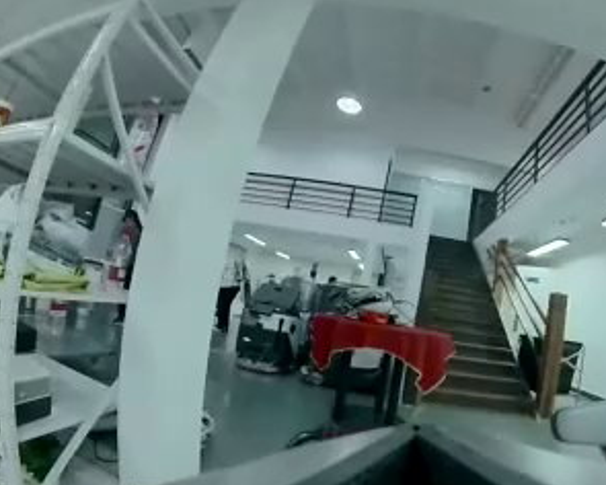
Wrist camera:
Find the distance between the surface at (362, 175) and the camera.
Close to 300in.
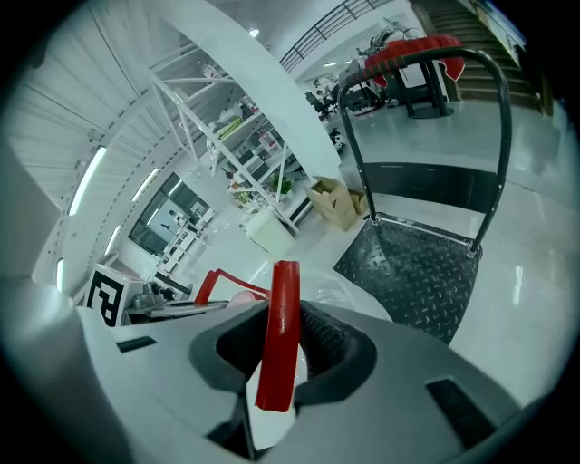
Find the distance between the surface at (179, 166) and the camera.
Close to 156in.
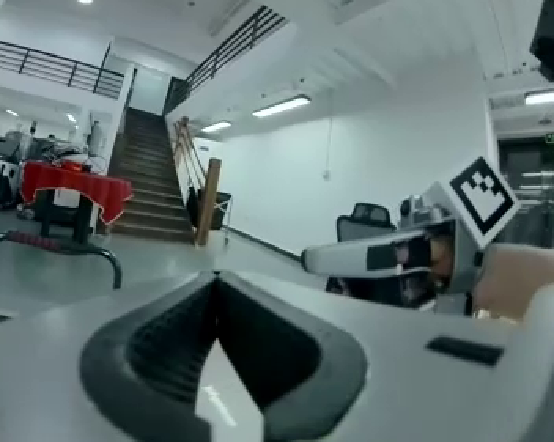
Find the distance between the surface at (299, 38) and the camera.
Close to 76in.
